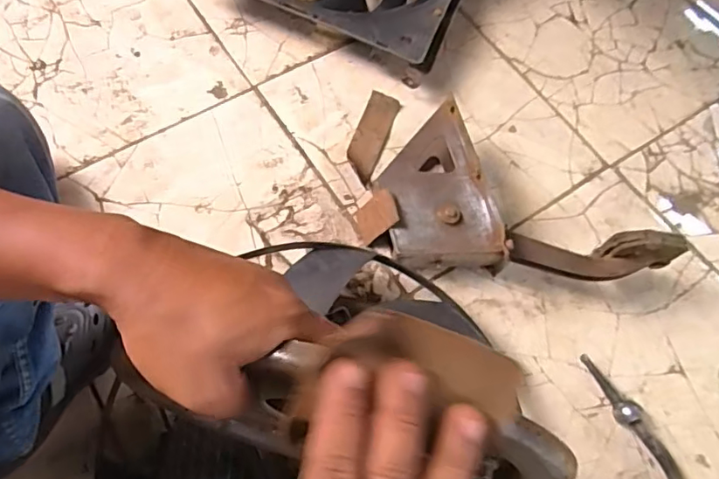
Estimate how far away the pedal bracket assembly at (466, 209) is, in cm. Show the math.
Edges: (420, 127), (661, 269)
Physical size ≈ 39.1 cm
Size in the image = sqrt((661 - 420)^2 + (269 - 127)^2) = 280 px
Focal length ≈ 550 px
Distance = focal length * physical size / size in the image = 550 * 39.1 / 280 = 76.8 cm
